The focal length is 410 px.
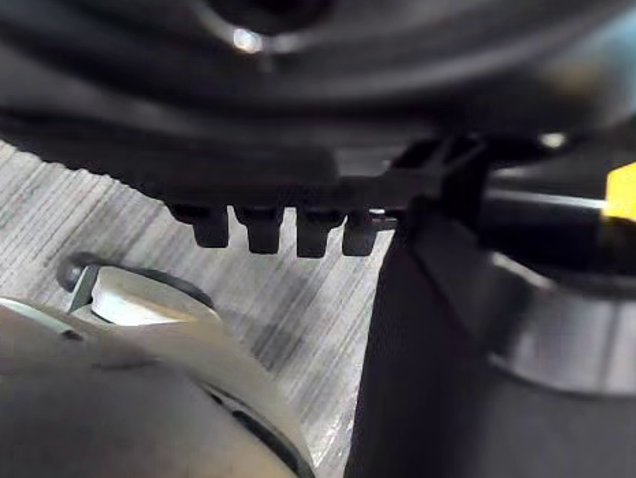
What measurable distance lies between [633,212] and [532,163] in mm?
581

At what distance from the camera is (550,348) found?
4.2 cm

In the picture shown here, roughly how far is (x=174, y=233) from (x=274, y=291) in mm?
164

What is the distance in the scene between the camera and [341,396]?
24.23 inches

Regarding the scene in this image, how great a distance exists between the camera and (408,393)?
0.052 m

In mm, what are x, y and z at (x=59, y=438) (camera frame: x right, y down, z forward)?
(-38, 30, 57)

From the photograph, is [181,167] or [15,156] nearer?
[181,167]

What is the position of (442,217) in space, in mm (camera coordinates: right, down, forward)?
(17, -3, 56)

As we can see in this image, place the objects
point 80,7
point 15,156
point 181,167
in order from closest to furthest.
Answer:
1. point 80,7
2. point 181,167
3. point 15,156

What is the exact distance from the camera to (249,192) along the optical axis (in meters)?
0.076

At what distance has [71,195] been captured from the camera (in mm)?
532

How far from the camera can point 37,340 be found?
7.8 cm

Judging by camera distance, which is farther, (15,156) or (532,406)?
(15,156)

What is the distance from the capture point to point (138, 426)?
6.6 cm

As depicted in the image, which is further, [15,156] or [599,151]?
[15,156]

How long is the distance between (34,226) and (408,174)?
59.6 centimetres

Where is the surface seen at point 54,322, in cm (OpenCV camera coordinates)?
(-6.3, 2.0, 9.3)

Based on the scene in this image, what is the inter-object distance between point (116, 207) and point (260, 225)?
502 millimetres

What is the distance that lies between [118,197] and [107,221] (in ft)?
0.114

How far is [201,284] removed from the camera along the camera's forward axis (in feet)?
1.861

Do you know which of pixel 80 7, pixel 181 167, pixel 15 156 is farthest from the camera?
pixel 15 156

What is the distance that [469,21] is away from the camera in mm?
44

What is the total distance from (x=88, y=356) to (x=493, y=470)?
7.3 cm
